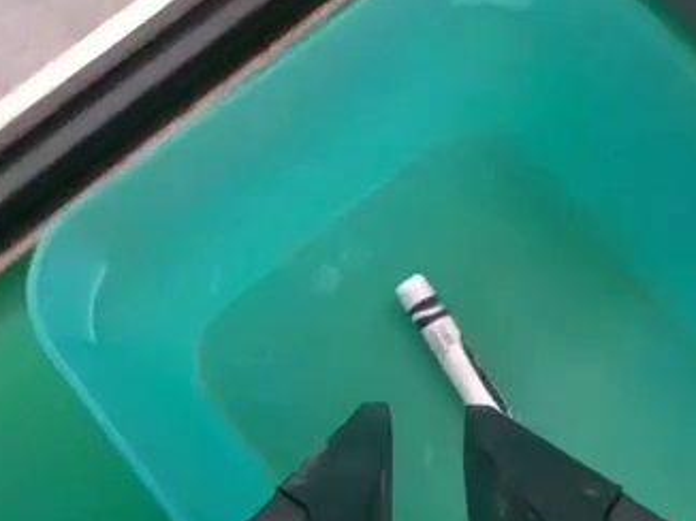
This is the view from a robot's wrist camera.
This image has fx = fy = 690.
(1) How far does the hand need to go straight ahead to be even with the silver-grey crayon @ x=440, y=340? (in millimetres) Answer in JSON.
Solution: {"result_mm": 67}
